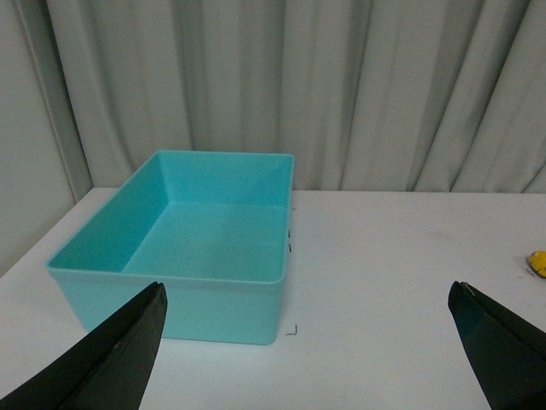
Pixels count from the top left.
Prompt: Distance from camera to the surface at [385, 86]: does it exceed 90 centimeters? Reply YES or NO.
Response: NO

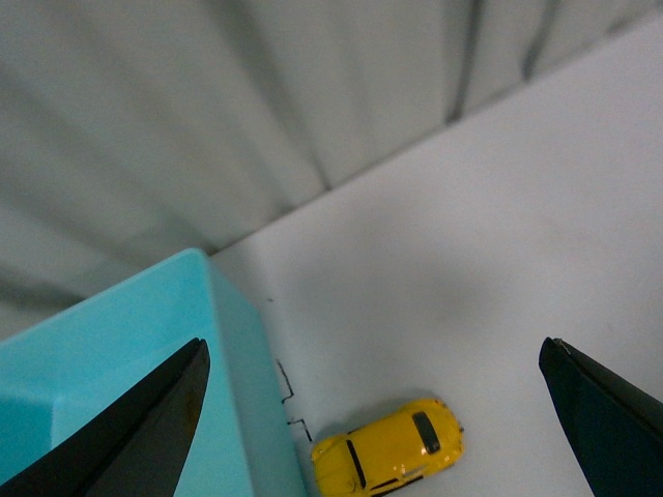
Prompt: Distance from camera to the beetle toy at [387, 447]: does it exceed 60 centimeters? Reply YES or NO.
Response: NO

